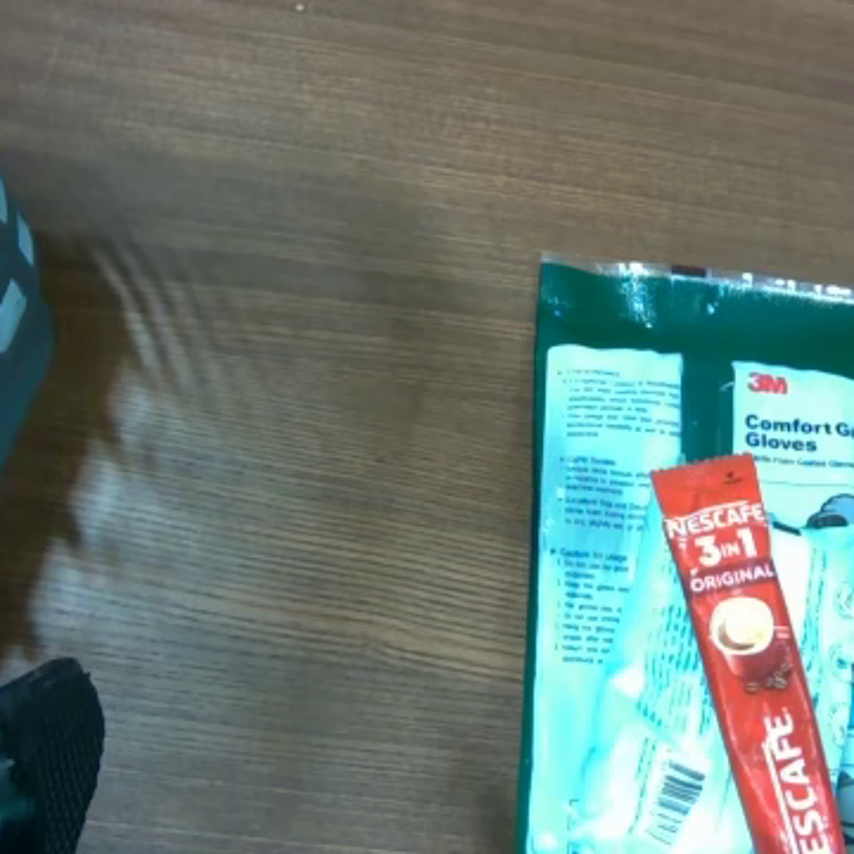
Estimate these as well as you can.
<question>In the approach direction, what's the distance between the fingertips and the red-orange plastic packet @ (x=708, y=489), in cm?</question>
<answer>13.5 centimetres</answer>
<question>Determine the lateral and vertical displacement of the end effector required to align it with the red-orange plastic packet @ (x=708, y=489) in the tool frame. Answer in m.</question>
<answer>right 0.064 metres, down 0.050 metres</answer>
